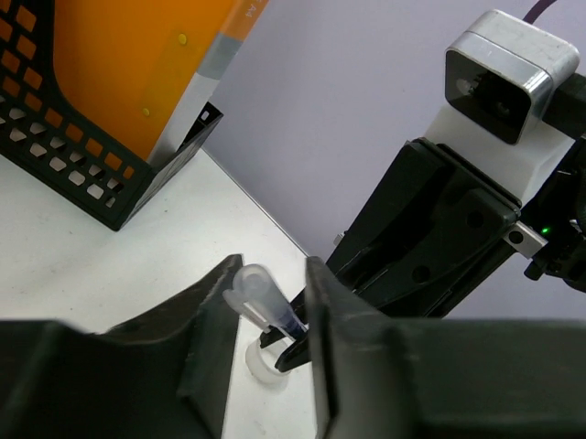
[request] I want to know how far point (191, 229) is from the camera. Use m. Answer in JSON.
[reply] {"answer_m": 0.457}
[request] Give me the depth of point (81, 165). Use m. Answer in JSON.
[reply] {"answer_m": 0.344}
[request] How far is point (59, 107) from where the picture was taken (m)? Answer in JSON.
[reply] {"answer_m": 0.314}
